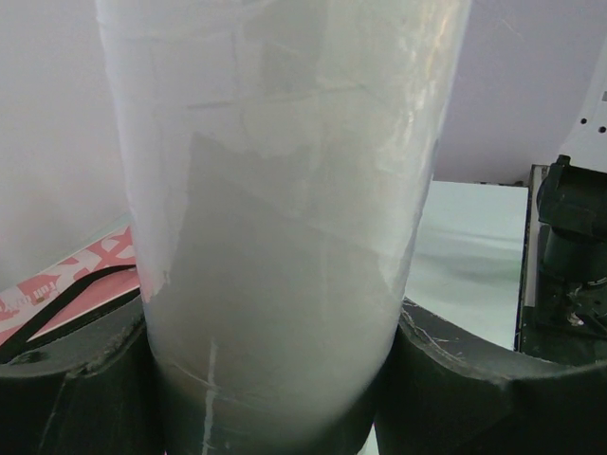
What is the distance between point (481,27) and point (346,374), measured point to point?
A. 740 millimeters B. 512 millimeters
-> A. 740 millimeters
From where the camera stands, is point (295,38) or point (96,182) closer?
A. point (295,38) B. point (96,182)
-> A. point (295,38)
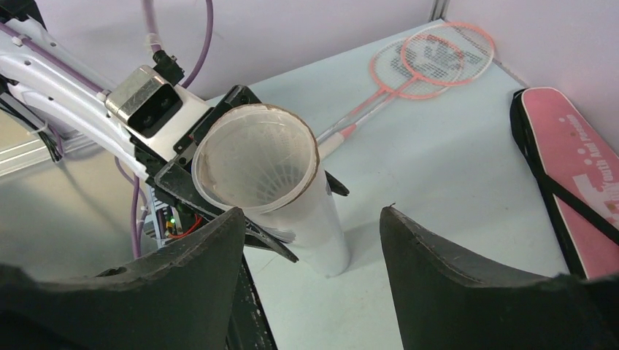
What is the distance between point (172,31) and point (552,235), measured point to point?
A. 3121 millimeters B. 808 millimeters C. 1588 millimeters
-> B. 808 millimeters
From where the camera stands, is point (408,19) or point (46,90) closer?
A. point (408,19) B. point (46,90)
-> B. point (46,90)
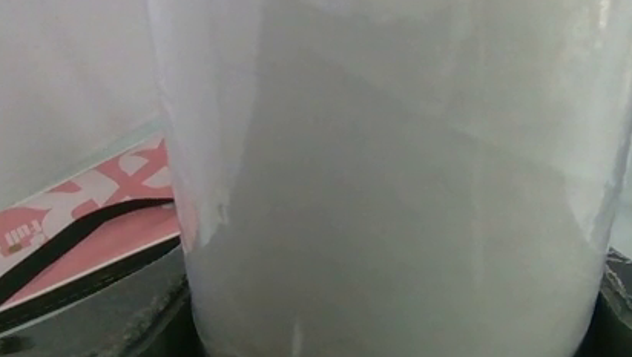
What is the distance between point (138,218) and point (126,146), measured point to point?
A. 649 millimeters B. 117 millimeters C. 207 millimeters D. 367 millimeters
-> C. 207 millimeters
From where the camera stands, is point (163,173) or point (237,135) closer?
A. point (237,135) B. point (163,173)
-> A. point (237,135)
